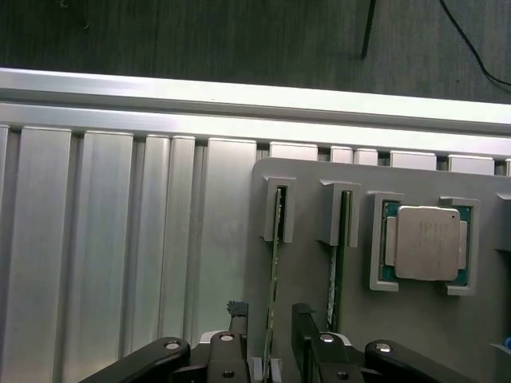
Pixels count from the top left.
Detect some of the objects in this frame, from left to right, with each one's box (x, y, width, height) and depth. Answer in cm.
gray plastic holder tray: [244, 158, 267, 223], 19.4 cm
green RAM module: [263, 188, 23, 195], 18.2 cm

